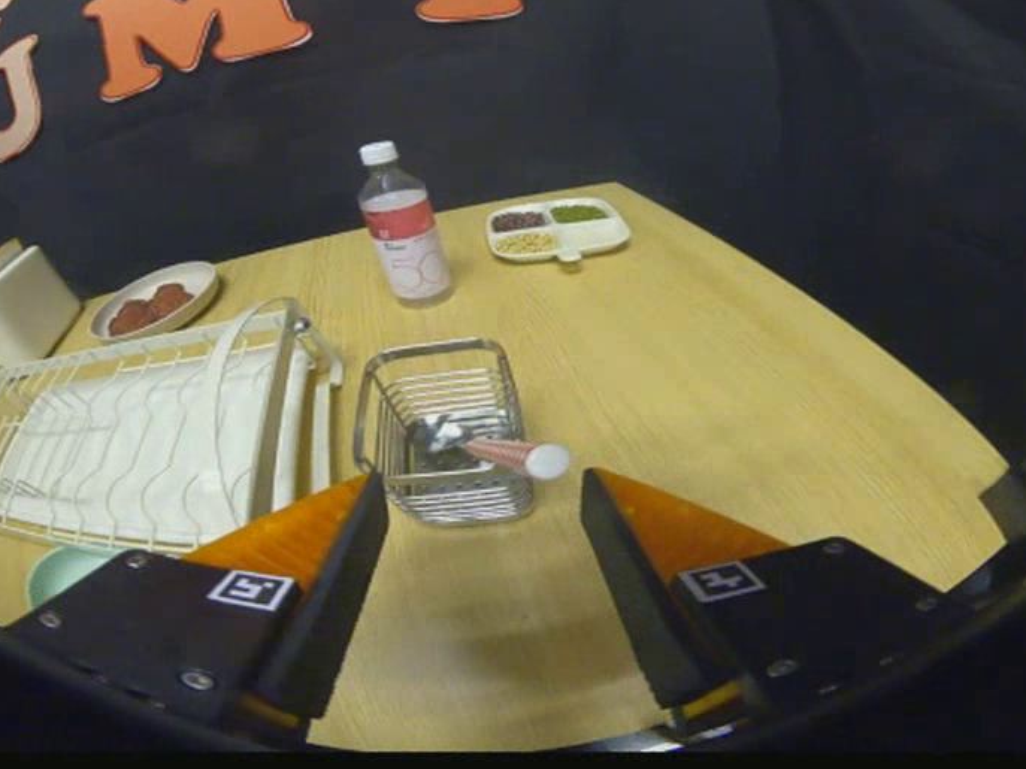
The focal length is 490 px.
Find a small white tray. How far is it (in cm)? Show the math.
Pixel: (586, 238)
Opposite edges: (486, 237), (626, 223)
Apparent span = sqrt((626 - 486)^2 + (237 - 223)^2) = 141 px
True span: about 16.3 cm
Depth = focal length * true span / apparent span = 490 * 16.3 / 141 = 56.6 cm
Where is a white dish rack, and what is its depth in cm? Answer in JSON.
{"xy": [114, 442], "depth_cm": 34.6}
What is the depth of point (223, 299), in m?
0.581
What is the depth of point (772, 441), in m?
0.267
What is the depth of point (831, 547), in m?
0.070
